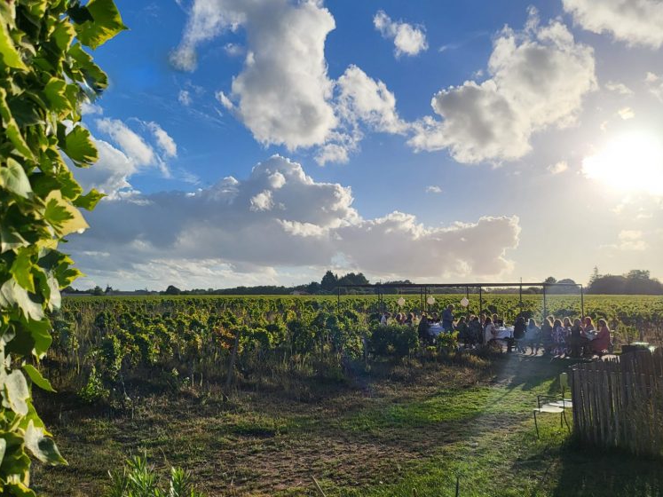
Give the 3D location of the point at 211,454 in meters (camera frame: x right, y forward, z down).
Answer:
(-1.76, 6.84, 3.03)

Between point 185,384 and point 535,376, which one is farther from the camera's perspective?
point 535,376

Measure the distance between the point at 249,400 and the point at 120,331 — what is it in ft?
17.1

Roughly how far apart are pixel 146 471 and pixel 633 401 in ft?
22.0

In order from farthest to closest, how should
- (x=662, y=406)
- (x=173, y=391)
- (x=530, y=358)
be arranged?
1. (x=530, y=358)
2. (x=173, y=391)
3. (x=662, y=406)

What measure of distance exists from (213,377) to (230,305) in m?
20.0

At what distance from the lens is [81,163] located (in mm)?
1495

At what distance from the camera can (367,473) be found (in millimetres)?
6210

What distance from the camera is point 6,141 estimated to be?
1.14 meters

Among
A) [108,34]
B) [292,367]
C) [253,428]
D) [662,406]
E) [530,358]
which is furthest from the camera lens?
[530,358]

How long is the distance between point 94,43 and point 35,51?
24 cm

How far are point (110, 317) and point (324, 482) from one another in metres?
12.9

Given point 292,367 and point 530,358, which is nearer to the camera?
point 292,367

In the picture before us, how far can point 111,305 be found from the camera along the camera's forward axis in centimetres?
2768

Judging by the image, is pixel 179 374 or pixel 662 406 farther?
pixel 179 374

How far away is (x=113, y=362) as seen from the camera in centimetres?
980

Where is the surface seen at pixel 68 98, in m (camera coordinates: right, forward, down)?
(-0.79, 1.39, -0.45)

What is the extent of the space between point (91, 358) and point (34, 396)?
2.36m

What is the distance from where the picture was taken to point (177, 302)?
3367 cm

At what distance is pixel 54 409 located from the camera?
846 centimetres

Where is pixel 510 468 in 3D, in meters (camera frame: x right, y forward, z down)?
(2.47, 6.45, 3.03)

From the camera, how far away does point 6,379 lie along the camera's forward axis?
1245 mm

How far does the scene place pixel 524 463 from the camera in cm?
659
